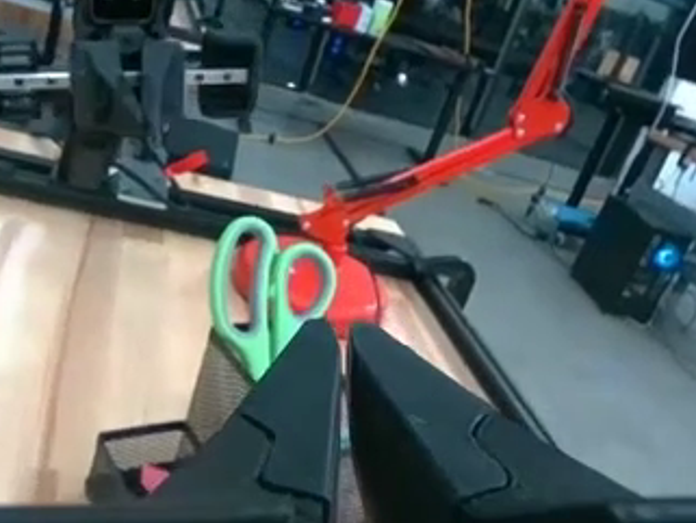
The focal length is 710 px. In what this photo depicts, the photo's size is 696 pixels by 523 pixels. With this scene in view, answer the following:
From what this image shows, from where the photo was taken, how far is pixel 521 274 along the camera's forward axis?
3606mm

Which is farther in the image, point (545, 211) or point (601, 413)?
point (545, 211)

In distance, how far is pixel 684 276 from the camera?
3533 millimetres

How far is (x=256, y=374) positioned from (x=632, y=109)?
13.298ft

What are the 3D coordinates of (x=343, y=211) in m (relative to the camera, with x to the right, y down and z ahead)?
(-0.005, -0.047, 0.655)

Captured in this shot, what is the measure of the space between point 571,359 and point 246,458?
3.009 metres

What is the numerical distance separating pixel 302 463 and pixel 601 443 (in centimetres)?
255.0

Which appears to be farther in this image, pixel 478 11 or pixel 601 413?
pixel 478 11

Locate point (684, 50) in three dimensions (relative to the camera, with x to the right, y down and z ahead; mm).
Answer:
(1857, -1172, 4000)

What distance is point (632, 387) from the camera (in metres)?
2.860

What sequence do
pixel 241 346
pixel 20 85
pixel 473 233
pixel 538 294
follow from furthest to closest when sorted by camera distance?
pixel 473 233 > pixel 538 294 > pixel 20 85 > pixel 241 346

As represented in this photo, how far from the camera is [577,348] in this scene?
3.019 m

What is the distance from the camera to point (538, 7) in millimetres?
4312

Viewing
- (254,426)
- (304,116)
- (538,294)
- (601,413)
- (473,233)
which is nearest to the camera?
(254,426)

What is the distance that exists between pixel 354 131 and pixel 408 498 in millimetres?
4742

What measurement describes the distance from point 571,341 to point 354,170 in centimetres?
160.2

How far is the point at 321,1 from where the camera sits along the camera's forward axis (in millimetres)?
4098

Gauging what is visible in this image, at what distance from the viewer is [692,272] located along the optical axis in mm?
3551

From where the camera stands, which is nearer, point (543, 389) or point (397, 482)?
point (397, 482)

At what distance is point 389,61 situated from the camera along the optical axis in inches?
174.44

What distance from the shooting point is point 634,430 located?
8.403 ft

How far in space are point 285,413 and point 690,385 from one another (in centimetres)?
336.8

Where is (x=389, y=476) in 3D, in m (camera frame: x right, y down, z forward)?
(0.005, 0.025, 0.084)
